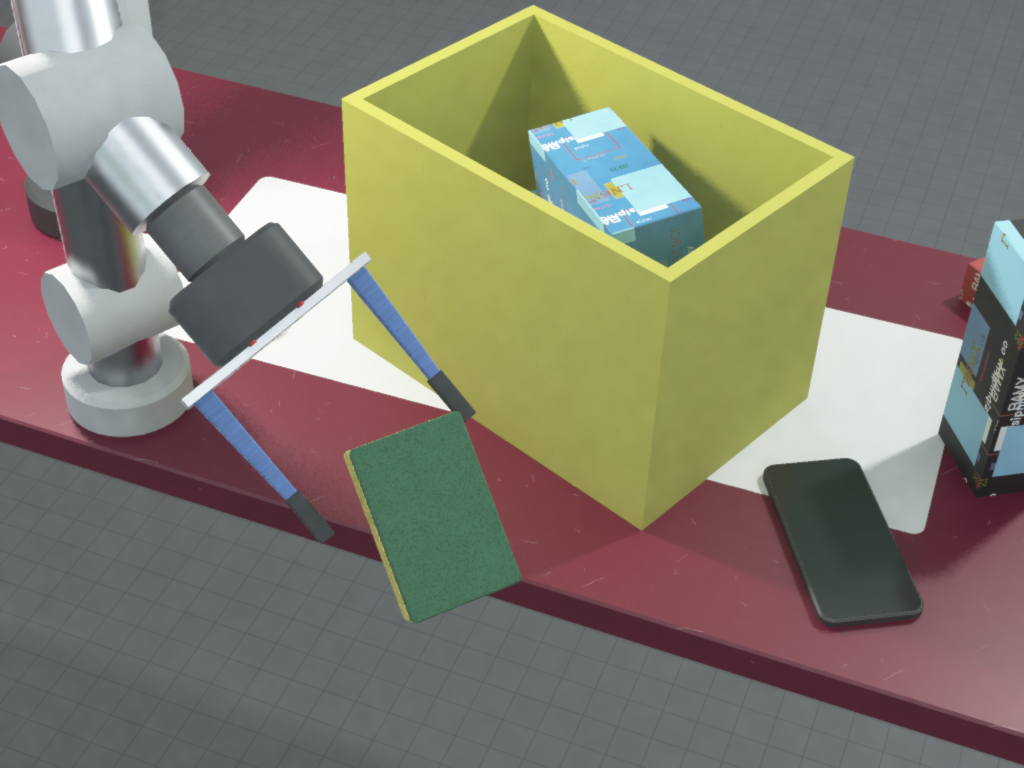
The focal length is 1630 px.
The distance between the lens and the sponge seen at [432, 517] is 0.911 meters.
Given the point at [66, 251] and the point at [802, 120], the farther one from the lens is the point at [802, 120].
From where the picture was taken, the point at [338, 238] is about 1.402 meters away.
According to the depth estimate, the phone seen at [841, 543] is 1.133 meters from the camera.
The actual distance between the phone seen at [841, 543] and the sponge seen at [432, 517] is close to 0.354 meters.
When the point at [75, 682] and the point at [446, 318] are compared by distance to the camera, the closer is the point at [446, 318].
